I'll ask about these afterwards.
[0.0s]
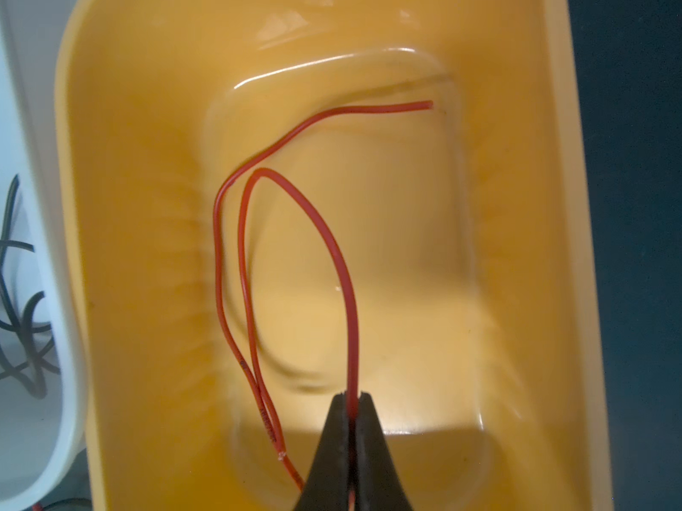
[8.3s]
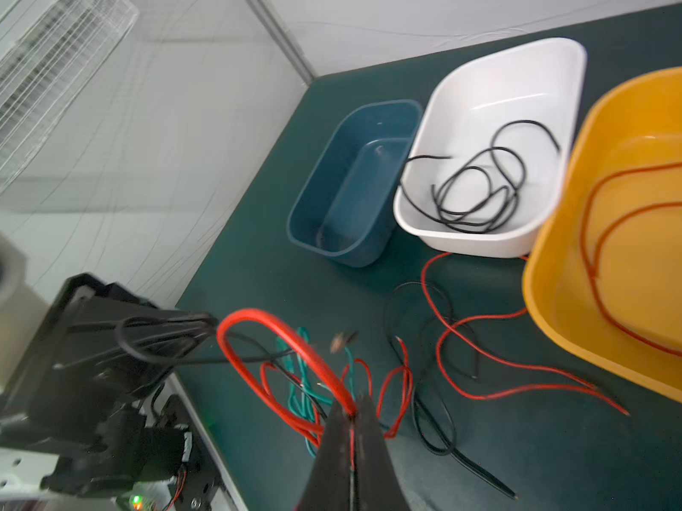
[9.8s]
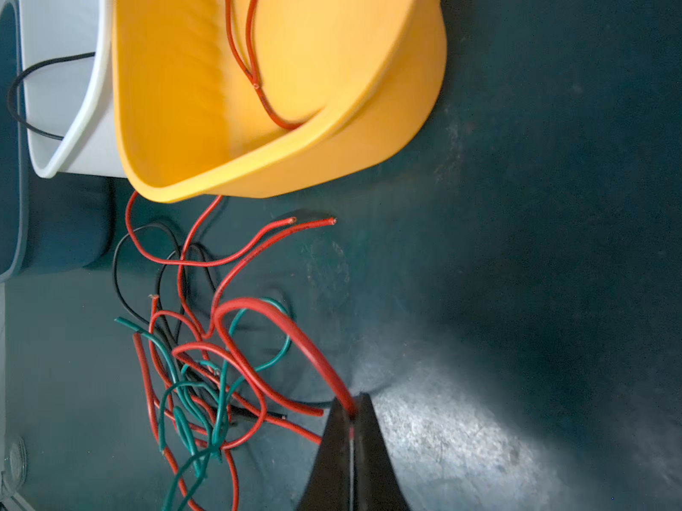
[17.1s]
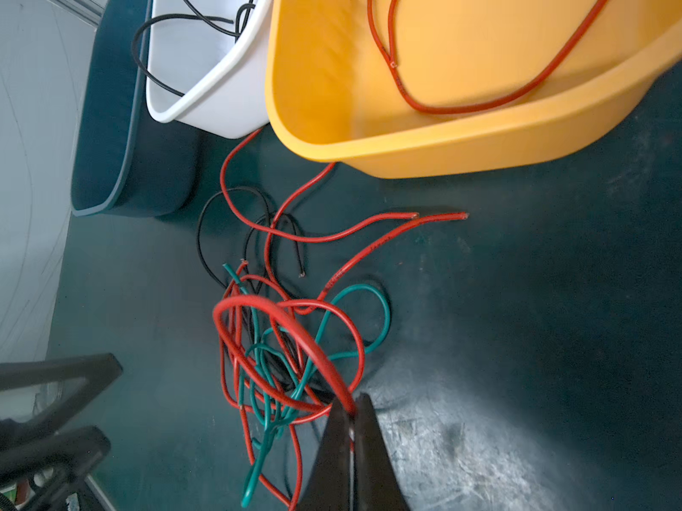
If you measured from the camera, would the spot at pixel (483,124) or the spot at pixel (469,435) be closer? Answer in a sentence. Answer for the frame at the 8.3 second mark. Of the spot at pixel (469,435) and the spot at pixel (483,124), the one nearer the lens is the spot at pixel (469,435).
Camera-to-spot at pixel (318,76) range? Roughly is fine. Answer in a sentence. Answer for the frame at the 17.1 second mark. From where the picture was taken, the spot at pixel (318,76) is about 16cm away.
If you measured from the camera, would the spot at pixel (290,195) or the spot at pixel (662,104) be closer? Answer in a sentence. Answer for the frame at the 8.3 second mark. The nearer to the camera, of the spot at pixel (290,195) and the spot at pixel (662,104), is the spot at pixel (662,104).
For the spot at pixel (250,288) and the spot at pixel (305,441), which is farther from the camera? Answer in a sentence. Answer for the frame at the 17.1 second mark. Of the two, the spot at pixel (250,288) and the spot at pixel (305,441), the farther is the spot at pixel (250,288).
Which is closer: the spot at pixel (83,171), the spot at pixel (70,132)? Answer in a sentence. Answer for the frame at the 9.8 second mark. Of the spot at pixel (83,171) and the spot at pixel (70,132), the shallower in depth is the spot at pixel (70,132).
